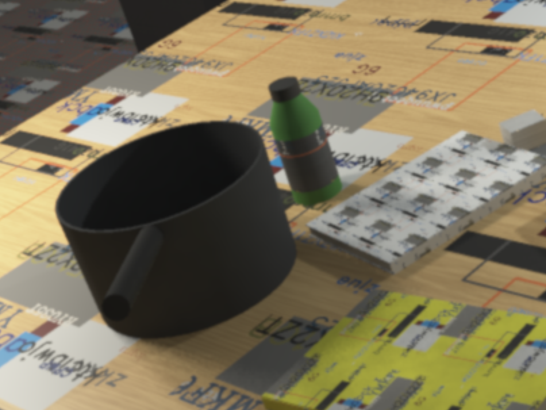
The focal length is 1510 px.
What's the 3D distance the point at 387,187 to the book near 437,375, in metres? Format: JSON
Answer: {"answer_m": 0.3}
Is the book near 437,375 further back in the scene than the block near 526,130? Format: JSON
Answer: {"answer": false}
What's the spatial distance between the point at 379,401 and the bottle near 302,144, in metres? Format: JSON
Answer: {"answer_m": 0.4}
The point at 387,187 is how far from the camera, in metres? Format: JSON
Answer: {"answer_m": 1.5}
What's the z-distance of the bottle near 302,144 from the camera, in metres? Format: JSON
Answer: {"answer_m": 1.5}
